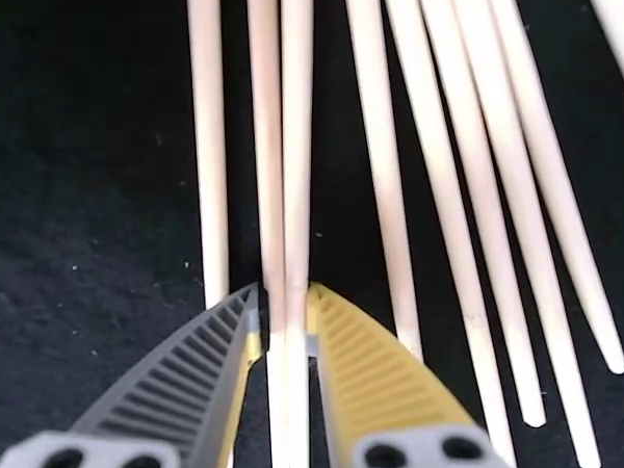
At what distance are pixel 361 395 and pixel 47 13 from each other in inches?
3.77

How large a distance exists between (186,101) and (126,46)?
0.050 ft

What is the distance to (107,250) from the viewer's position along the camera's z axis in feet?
0.371

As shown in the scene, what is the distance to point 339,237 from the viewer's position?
0.113 m

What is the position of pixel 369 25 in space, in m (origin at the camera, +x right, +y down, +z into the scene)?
(0.011, -0.041, 0.093)

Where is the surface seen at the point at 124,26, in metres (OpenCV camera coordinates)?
(-0.037, -0.041, 0.092)

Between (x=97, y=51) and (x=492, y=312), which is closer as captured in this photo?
(x=97, y=51)

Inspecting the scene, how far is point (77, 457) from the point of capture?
0.071 metres

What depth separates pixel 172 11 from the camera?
0.091m

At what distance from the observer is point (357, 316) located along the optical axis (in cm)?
10.9

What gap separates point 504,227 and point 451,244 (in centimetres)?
1.3

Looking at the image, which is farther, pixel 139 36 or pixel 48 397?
pixel 48 397

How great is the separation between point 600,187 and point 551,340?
0.042m

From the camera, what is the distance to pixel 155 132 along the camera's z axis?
10.1cm

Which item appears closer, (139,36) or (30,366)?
(139,36)

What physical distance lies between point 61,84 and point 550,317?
127 mm

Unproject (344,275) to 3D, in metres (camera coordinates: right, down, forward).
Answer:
(0.008, 0.010, 0.117)

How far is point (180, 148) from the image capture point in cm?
10.3

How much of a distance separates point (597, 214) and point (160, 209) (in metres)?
0.101

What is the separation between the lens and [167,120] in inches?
3.94

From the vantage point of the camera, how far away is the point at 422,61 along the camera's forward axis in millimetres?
96
